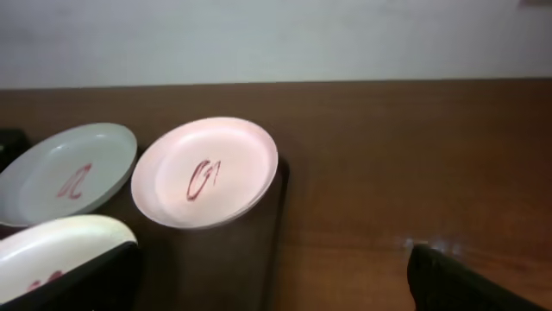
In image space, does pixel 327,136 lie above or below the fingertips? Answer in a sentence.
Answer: Pixel 327,136 appears above the fingertips in the image.
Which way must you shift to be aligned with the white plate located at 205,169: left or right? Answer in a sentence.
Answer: To bring the tool in line with the white plate located at 205,169, nudge it left.
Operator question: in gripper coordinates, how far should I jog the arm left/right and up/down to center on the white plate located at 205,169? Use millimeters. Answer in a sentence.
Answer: The sideways and vertical offset from the gripper's axis to the white plate located at 205,169 is 93 millimeters to the left and 104 millimeters down.
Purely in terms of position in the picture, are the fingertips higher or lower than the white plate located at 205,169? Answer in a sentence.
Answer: The fingertips are lower in the picture.
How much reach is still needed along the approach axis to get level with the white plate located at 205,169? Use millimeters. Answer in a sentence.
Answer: The forward offset of the white plate located at 205,169 from the gripper's fingertips along the tool axis is 262 millimeters.
